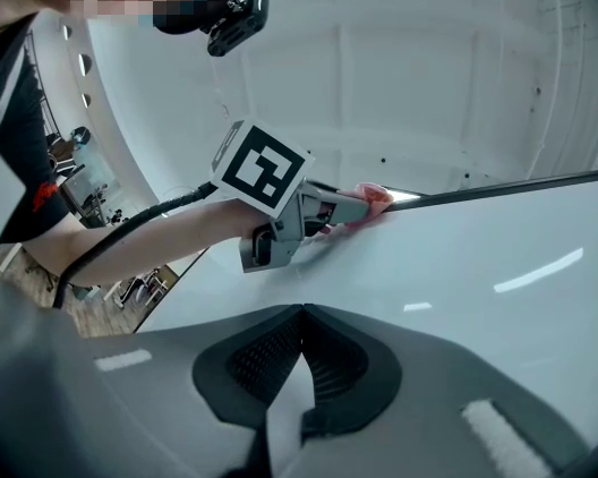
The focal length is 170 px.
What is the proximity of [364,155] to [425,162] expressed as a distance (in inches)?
30.48

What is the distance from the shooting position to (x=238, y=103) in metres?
2.19

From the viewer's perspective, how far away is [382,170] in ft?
6.54

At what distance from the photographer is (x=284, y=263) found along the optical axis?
0.22 metres

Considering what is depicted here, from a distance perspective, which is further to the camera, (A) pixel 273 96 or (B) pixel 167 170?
(B) pixel 167 170

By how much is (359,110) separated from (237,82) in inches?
76.08

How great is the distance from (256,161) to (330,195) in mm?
96

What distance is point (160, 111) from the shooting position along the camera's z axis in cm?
196.0

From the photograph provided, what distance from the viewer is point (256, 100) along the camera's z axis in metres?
2.04

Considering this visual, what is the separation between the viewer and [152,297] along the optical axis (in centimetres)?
520.7

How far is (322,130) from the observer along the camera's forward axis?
1.99m

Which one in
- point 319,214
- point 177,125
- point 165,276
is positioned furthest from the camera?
point 165,276

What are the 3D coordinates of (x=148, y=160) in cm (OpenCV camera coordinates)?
(-259.3, -127.6, 220.3)

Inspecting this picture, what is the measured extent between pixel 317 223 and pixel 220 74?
3.38 metres

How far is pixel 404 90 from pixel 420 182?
1.14 meters

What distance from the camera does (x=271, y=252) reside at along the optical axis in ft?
0.68

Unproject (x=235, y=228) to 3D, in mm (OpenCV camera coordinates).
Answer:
(-76, -12, 197)

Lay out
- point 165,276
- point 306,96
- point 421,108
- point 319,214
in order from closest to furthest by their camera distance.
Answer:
point 319,214 < point 421,108 < point 306,96 < point 165,276

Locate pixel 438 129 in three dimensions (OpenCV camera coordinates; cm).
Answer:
(155.5, -117.3, 133.4)

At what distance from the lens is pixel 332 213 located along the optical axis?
0.668 ft

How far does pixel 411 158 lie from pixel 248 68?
256.8cm

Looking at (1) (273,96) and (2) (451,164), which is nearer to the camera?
(2) (451,164)
